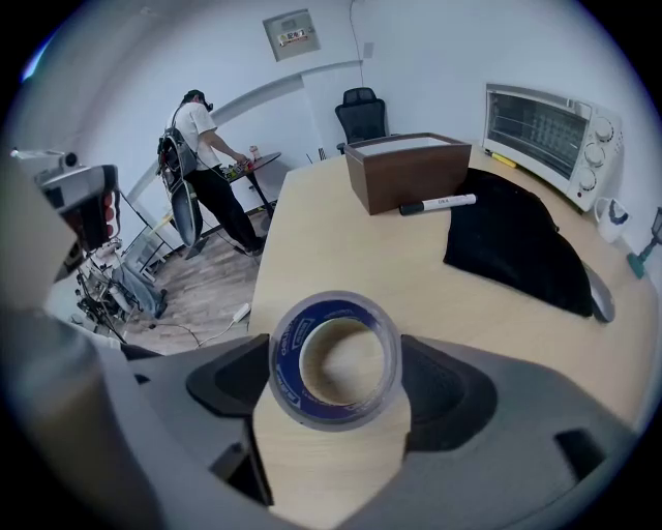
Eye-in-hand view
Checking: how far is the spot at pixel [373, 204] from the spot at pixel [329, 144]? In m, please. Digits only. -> 1.902
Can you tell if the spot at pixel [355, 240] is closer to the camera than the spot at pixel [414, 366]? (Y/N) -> N
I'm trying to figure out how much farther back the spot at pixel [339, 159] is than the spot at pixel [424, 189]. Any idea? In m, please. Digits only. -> 0.295
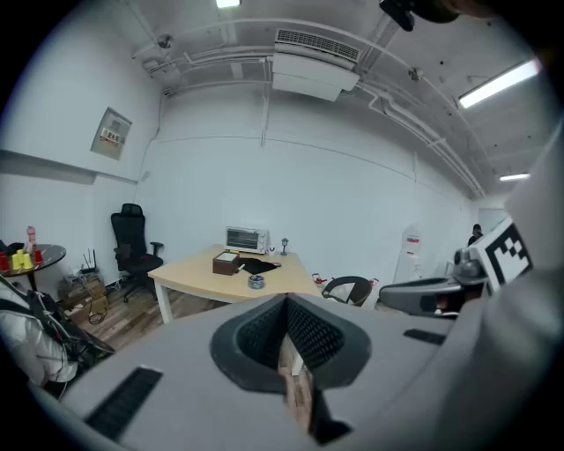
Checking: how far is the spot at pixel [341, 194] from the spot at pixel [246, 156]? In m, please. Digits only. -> 1.295
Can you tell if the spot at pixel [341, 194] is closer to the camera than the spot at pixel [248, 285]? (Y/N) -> N
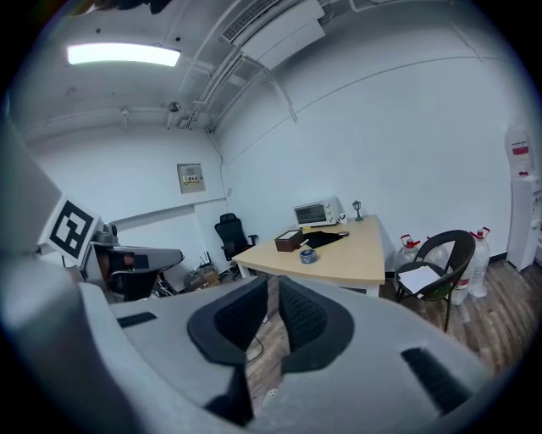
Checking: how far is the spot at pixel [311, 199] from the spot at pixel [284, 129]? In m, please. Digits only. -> 0.994
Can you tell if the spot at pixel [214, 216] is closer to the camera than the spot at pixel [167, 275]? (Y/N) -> N
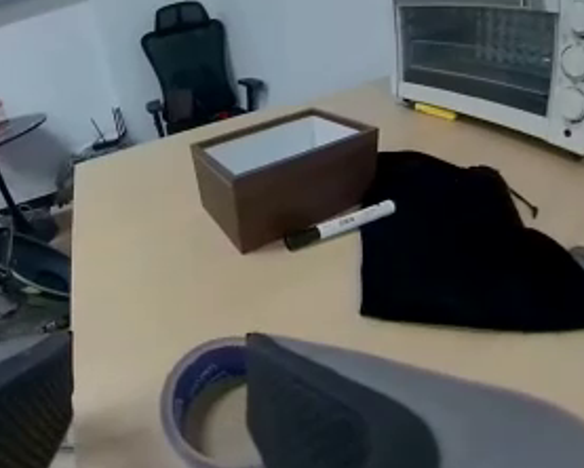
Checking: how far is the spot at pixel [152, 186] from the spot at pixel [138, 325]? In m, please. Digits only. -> 0.293
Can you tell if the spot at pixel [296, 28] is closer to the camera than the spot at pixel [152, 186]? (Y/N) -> N
